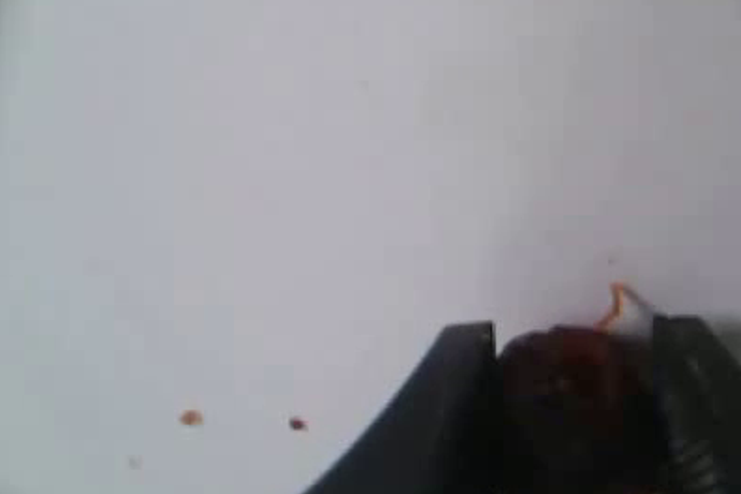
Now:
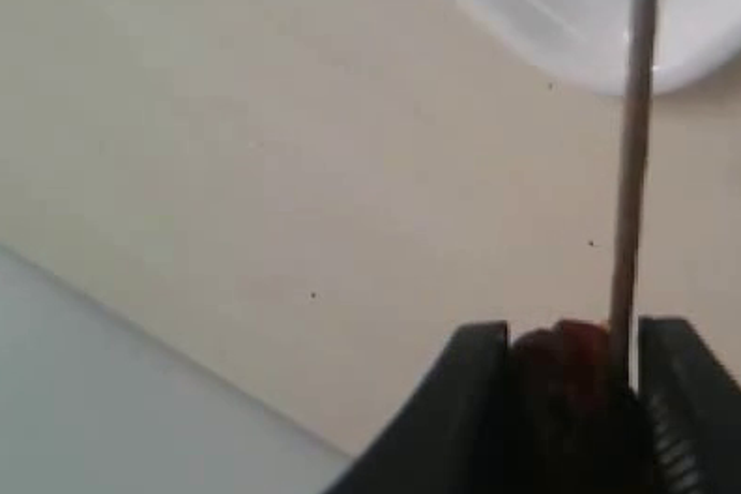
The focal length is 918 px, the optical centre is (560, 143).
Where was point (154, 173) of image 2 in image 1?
out of view
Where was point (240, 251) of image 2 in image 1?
out of view
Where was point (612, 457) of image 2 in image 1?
moved
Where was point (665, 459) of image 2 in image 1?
on the gripper
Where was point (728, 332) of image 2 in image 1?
out of view
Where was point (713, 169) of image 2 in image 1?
out of view
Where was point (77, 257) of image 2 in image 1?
out of view
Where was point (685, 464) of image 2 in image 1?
on the gripper
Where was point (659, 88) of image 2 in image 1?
out of view
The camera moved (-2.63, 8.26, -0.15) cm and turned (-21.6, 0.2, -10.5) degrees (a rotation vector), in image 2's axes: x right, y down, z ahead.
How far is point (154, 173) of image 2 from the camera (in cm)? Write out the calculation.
Match in image 1: out of view, so can't triangulate
Depth by eye ~ 30.7 cm
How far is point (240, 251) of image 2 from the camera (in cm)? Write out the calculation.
Match in image 1: out of view, so can't triangulate
Depth by eye ~ 32.1 cm
